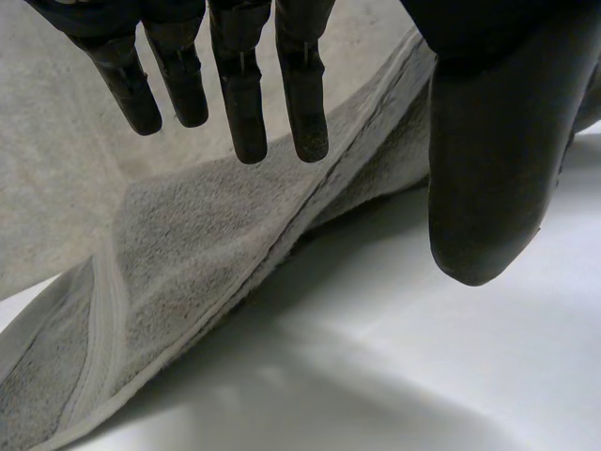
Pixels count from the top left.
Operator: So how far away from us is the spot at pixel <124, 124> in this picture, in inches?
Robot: Approximately 23.7 in.
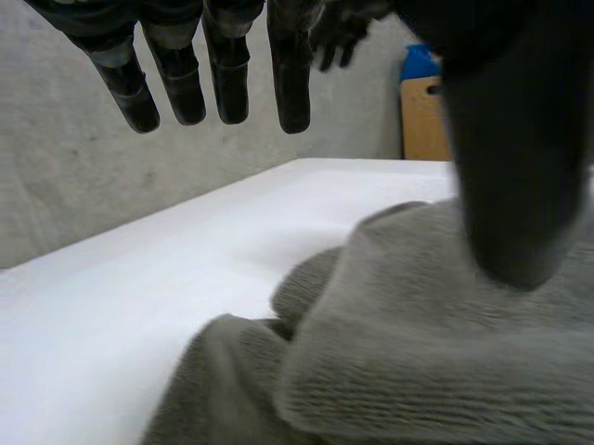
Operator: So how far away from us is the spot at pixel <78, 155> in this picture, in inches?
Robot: Approximately 25.0 in.
